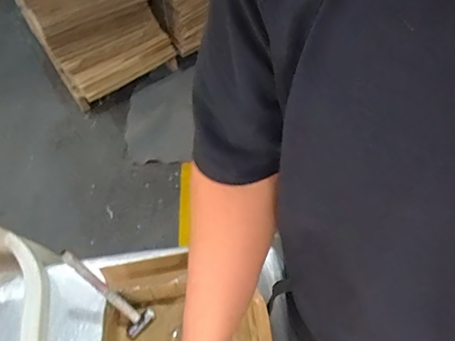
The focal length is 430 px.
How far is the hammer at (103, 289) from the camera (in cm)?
66.0
